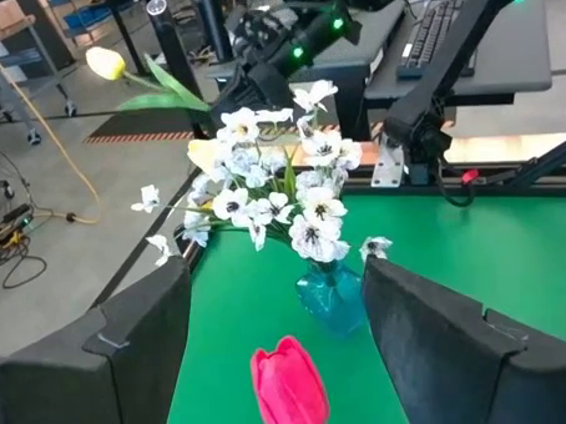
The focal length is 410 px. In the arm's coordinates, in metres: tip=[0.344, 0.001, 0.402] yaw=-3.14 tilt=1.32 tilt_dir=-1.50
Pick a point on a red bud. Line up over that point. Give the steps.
Red bud: at (286, 380)
Spot straight below the gripper: below the image
Offset right in the image ~ -0.013 m
Offset up in the image ~ 0.022 m
Image right, in the arm's axes = (cos(yaw), sin(yaw)) = (cos(-3.14), sin(-3.14)) = (-1.000, -0.002)
Image up, in the arm's axes = (-sin(yaw), cos(yaw)) = (0.002, -1.000)
Move = offset right * image right + offset up * image up = -0.013 * (-1.000, -0.002) + 0.022 * (0.002, -1.000) = (0.013, -0.022) m
Target = tip + move = (0.344, 0.001) + (0.013, -0.022) = (0.357, -0.021) m
Length of the move = sqrt(0.013**2 + (-0.022)**2) = 0.026 m
Lined up already (within 0.02 m)? 0.026 >= 0.02, so no
